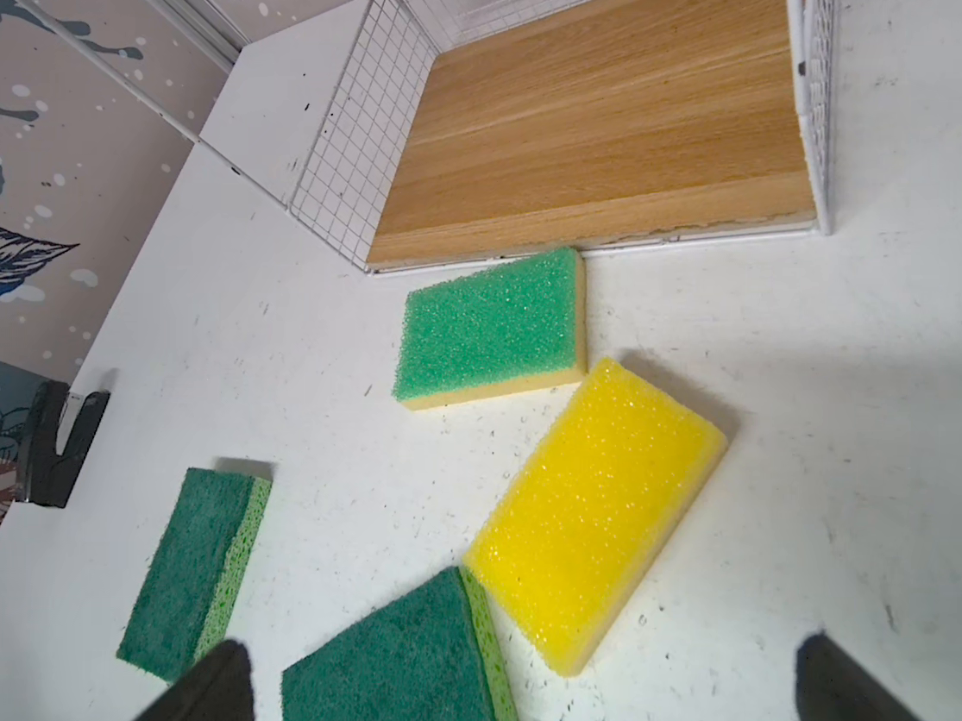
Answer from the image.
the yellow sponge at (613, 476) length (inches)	4.4
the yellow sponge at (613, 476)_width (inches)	2.7
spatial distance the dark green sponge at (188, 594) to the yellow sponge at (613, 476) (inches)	11.2
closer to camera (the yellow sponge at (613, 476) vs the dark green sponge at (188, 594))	yellow sponge
